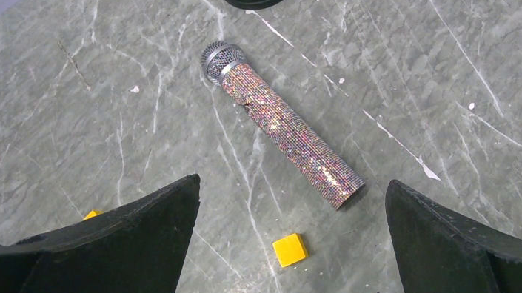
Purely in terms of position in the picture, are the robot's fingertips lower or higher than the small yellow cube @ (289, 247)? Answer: higher
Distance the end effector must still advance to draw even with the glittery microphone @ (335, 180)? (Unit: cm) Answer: 8.3
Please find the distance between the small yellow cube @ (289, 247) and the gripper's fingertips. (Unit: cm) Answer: 16.6
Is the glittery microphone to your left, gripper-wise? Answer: no
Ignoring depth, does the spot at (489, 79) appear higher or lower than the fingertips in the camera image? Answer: higher
